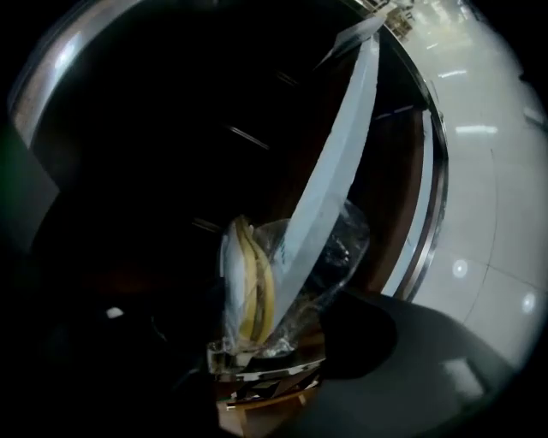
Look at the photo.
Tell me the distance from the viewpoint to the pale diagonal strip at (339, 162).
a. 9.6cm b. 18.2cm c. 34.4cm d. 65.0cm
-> a
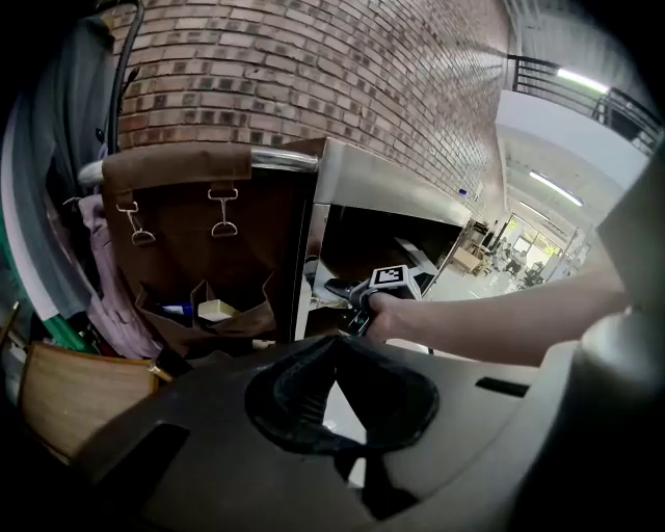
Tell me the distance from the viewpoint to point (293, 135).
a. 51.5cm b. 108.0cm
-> a
